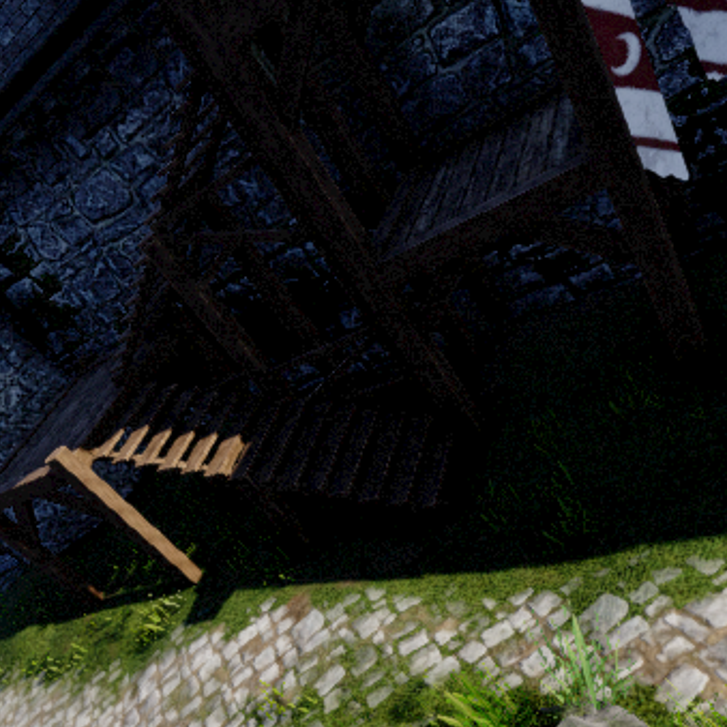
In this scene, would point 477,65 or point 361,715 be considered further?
point 477,65

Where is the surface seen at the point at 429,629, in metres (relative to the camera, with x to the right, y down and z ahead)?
(0.76, 3.11, 7.56)

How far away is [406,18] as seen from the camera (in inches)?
418

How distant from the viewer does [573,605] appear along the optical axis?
6.76m

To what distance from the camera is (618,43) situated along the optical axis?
5.34m

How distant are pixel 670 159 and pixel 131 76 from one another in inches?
369

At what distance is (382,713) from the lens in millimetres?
6857

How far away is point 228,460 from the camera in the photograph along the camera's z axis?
982 cm

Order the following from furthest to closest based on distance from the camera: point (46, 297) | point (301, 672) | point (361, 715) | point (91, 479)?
point (46, 297), point (91, 479), point (301, 672), point (361, 715)

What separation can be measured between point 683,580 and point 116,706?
27.9ft

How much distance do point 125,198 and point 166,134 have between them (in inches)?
66.0

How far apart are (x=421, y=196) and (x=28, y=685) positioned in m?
11.5

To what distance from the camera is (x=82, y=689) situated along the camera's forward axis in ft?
35.8

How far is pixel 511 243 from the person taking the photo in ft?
39.9

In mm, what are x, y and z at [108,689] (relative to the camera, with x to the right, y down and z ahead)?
(-4269, 5441, 10433)

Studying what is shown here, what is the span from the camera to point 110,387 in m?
12.1

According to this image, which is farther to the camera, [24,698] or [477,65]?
[24,698]

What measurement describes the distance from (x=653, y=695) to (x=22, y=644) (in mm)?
12958

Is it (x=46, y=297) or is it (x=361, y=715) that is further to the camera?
(x=46, y=297)

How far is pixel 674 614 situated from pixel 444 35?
8.30 meters

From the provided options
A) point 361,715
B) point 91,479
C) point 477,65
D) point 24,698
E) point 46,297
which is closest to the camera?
point 361,715

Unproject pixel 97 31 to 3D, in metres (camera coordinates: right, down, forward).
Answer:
(-4.09, -4.88, 11.34)

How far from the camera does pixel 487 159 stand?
9.70 meters
